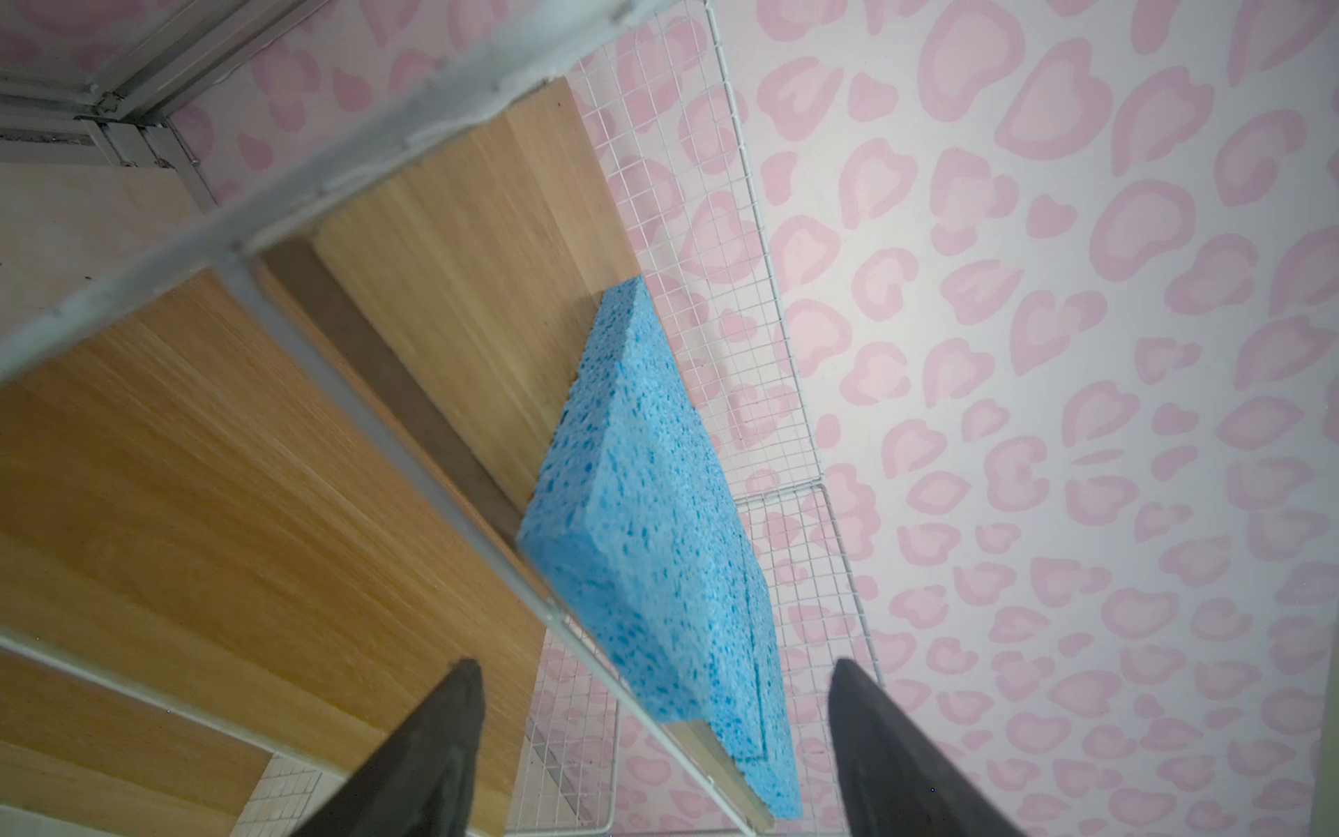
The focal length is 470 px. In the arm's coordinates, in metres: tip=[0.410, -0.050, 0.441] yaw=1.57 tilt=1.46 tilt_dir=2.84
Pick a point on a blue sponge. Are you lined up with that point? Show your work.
Blue sponge: at (634, 538)
Going straight down, the gripper lands at: (75, 770)
Error right in the image ≈ -0.009 m (as if seen from straight overhead; perspective puts the point's pixel right of the landing spot)
Error up in the image ≈ 0.027 m
Image right, in the arm's axes = (cos(yaw), sin(yaw)) = (cos(1.57), sin(1.57)) = (0.001, 1.000)
Image up, in the arm's axes = (-sin(yaw), cos(yaw)) = (-1.000, 0.001)
Move = error right * image right + error up * image up = -0.009 * (0.001, 1.000) + 0.027 * (-1.000, 0.001) = (-0.027, -0.009) m
Target = tip + move = (0.410, -0.050) + (-0.027, -0.009) = (0.383, -0.059) m
Distance to move = sqrt((-0.027)^2 + (-0.009)^2) = 0.028 m
Lined up (within 0.02 m)? 0.028 >= 0.02, so no
